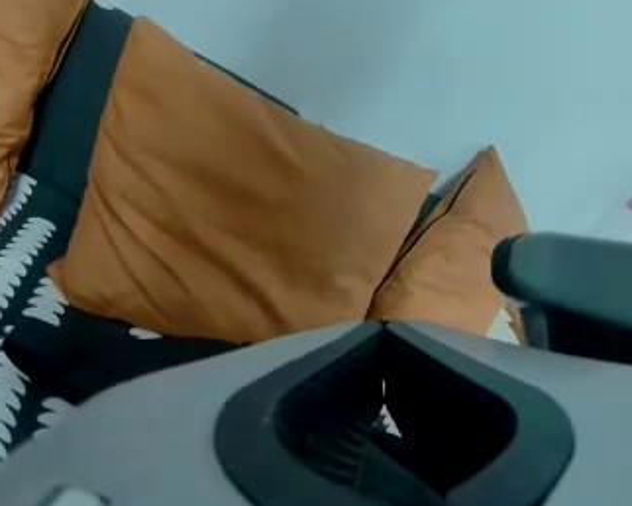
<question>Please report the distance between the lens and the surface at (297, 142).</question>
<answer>14 in.</answer>
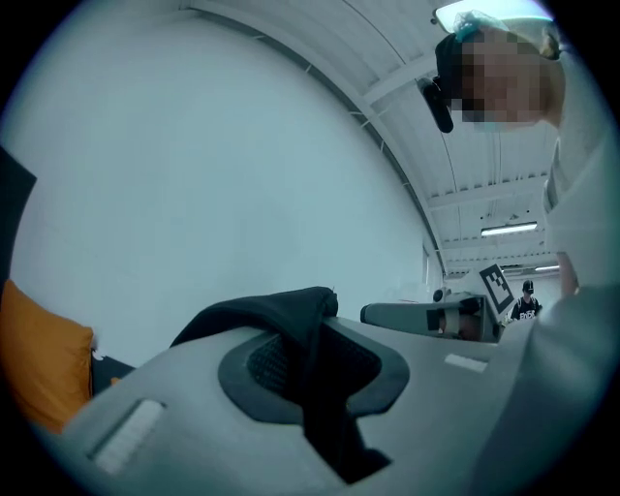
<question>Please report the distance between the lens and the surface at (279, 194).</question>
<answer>24 in.</answer>
